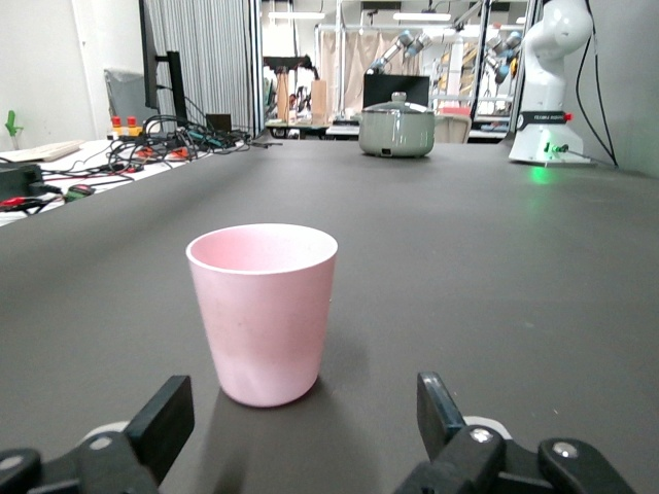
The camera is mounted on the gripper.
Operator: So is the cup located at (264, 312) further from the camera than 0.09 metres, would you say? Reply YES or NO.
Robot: YES
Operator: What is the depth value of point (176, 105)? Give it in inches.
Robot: 56.5 inches or so.
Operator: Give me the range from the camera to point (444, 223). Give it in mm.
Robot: Roughly 543 millimetres from the viewpoint.
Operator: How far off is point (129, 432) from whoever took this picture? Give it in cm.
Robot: I'd say 11.4 centimetres.
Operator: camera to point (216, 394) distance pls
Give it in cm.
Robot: Approximately 21.6 centimetres.
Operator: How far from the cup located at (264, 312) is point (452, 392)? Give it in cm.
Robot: roughly 11.8 centimetres
